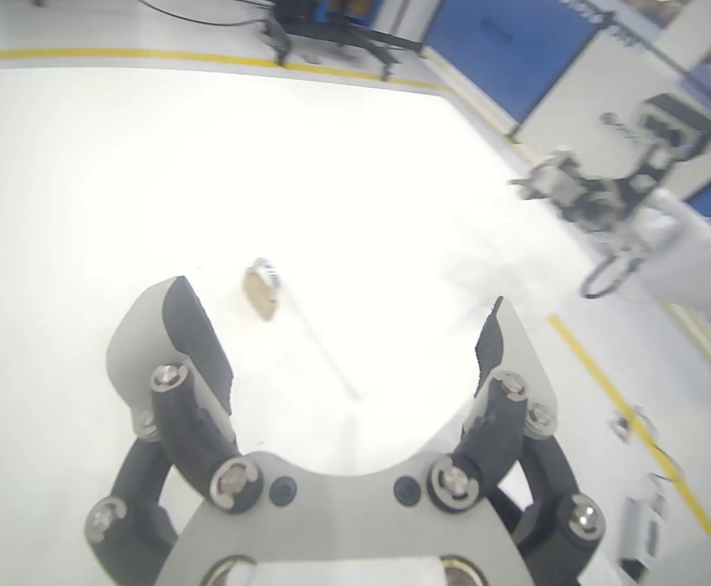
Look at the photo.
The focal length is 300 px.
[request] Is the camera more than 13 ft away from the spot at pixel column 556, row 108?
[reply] no
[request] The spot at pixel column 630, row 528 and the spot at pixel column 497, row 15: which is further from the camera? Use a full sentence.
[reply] Seen from the camera, of the spot at pixel column 630, row 528 and the spot at pixel column 497, row 15 the further one is the spot at pixel column 497, row 15.
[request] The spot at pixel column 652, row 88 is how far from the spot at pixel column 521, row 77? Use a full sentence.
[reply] The estimated distance from the spot at pixel column 652, row 88 to the spot at pixel column 521, row 77 is 3.4 ft.
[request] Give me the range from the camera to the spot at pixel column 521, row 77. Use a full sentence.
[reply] The spot at pixel column 521, row 77 lies at roughly 8.5 ft from the camera.
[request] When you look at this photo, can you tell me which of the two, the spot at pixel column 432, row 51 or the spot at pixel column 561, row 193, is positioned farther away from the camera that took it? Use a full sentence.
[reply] In terms of distance to the camera, between the spot at pixel column 432, row 51 and the spot at pixel column 561, row 193 the larger belongs to the spot at pixel column 432, row 51.
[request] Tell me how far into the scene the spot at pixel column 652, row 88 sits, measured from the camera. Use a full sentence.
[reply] Seen from the camera, the spot at pixel column 652, row 88 lies at a depth of 6.4 ft.
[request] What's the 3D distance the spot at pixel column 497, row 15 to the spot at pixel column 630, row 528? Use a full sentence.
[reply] The distance of the spot at pixel column 497, row 15 from the spot at pixel column 630, row 528 is about 12.4 ft.
